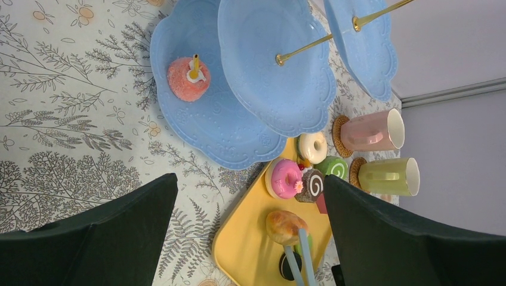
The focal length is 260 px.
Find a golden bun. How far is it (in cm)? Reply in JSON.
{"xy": [285, 226], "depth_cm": 37.6}
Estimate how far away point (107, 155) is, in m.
0.275
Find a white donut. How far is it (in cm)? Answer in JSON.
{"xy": [312, 146], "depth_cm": 46.9}
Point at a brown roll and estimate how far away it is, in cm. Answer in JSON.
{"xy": [311, 185], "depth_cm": 44.6}
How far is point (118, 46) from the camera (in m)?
0.292
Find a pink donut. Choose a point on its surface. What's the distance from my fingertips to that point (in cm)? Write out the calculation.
Where the fingertips would meet: at (250, 178), depth ≈ 14.9 cm
Pink donut: at (285, 179), depth ≈ 40.8 cm
Ahead = object depth − fingertip depth = 40.8 − 14.9 = 25.9 cm
Right of the fingertips ≈ 5.2 cm
Down from the fingertips ≈ 3.4 cm
Straight-line distance = √(ahead² + right² + down²) = √(25.9² + 5.2² + 3.4²) = 26.6 cm
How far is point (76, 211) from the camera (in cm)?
25.2
